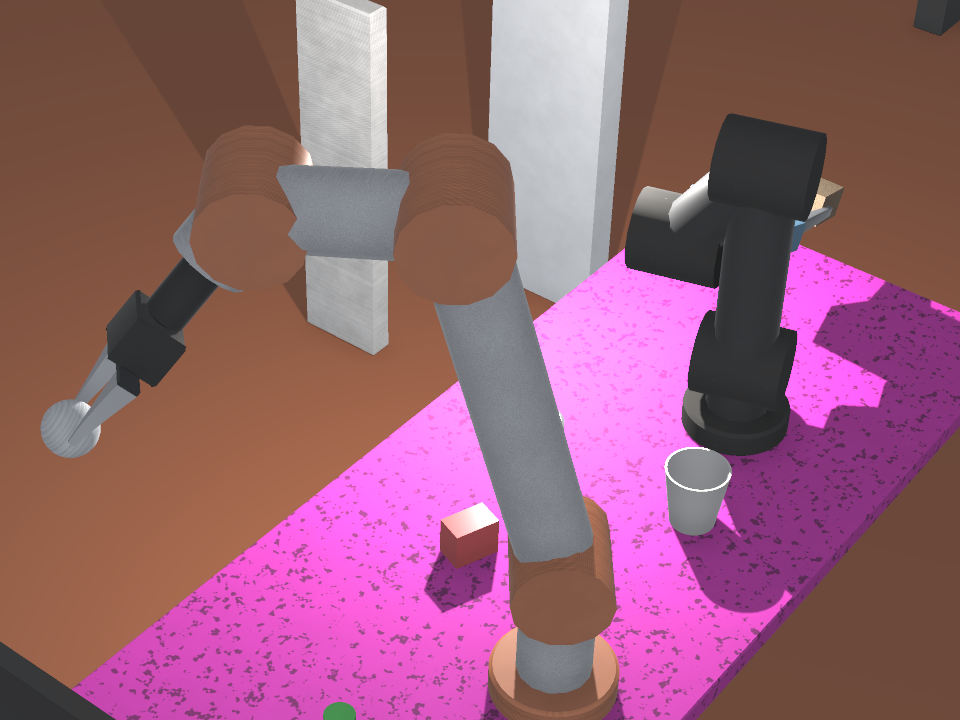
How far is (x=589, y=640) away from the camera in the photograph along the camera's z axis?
2.059 meters

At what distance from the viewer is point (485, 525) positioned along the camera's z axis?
2.263 metres

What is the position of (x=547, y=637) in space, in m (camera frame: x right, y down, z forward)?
(0.069, 0.283, 2.006)

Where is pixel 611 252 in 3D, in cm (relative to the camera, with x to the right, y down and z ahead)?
(26.0, -21.2, 388.5)

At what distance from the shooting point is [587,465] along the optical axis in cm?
242.4

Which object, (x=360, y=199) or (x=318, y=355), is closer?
(x=360, y=199)

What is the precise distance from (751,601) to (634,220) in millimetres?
472

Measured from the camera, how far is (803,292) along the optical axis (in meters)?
2.717

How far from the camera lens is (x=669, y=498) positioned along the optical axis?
7.591 ft

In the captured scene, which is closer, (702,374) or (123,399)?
(123,399)

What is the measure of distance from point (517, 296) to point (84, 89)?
8.998 feet

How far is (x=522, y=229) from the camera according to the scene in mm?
3701

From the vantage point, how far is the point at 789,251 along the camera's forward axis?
2.302 m

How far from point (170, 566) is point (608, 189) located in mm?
1054

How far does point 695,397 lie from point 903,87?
7.079 ft

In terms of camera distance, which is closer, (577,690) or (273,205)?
(273,205)

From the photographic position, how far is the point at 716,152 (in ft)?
7.244
